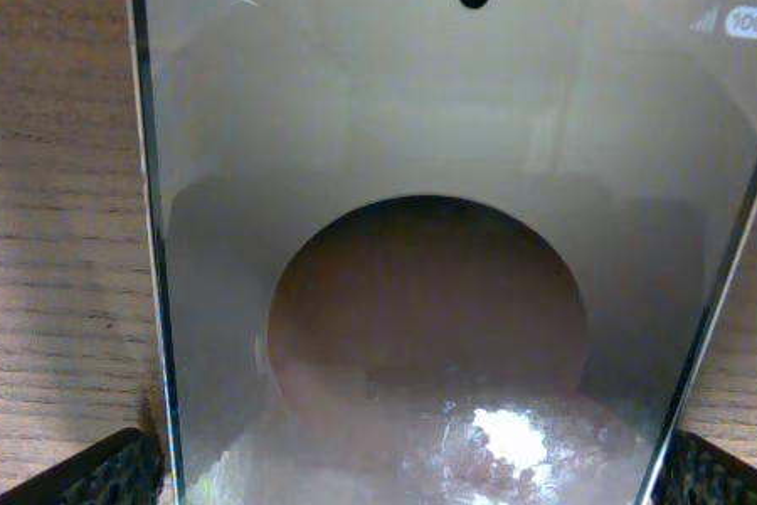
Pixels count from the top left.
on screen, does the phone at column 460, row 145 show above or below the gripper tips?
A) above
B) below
A
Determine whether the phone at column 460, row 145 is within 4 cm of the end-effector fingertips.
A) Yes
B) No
B
